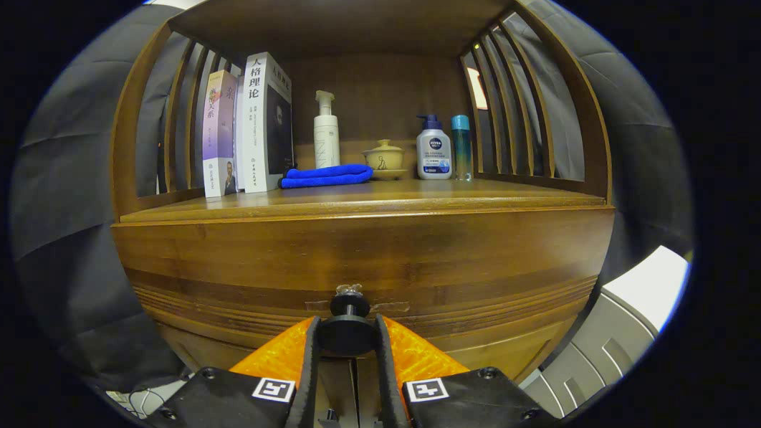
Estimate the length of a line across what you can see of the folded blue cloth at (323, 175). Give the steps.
True size ~ 13.4 cm
Edge pixels: (282, 179), (372, 172)
Size in pixels = sqrt((372 - 282)**2 + (179 - 172)**2) = 90 px
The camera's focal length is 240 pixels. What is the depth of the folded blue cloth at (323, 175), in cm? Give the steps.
Distance = focal length * true size / size in pixels = 240 * 13.4 / 90 = 35.7 cm
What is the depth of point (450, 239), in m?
0.152
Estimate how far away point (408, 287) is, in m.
0.162
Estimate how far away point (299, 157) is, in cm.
47.0
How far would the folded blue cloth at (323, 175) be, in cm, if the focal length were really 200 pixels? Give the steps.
Distance = focal length * true size / size in pixels = 200 * 13.4 / 90 = 29.8 cm
